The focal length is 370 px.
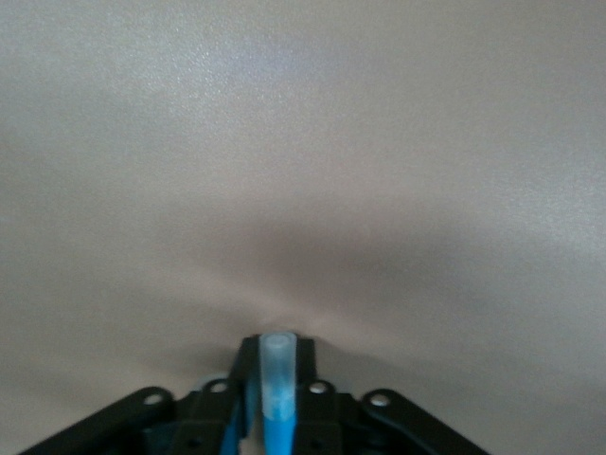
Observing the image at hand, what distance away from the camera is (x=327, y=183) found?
15.1 cm

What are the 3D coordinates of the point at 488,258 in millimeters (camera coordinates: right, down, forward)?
(77, 12, 154)

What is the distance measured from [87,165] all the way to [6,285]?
2.66 inches

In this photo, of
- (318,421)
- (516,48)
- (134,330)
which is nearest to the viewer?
(318,421)

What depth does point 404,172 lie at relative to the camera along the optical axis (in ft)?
0.490

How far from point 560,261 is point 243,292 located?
0.443 feet

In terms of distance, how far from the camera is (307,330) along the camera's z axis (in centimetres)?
16.1

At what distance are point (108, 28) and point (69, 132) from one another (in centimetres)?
4.4

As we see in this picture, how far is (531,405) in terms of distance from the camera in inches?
6.46

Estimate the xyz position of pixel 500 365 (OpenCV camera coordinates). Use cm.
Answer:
(8.7, 6.1, 16.2)

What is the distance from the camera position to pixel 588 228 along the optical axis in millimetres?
151

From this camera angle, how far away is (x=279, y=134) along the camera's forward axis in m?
0.148

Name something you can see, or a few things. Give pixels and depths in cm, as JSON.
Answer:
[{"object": "blue marker", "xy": [280, 394], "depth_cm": 14.6}]

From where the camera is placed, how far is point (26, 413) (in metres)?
0.172

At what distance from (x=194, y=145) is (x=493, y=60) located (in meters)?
0.123

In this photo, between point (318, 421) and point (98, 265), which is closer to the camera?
point (318, 421)

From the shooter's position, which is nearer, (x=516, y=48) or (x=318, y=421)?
(x=318, y=421)

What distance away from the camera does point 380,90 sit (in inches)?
5.70
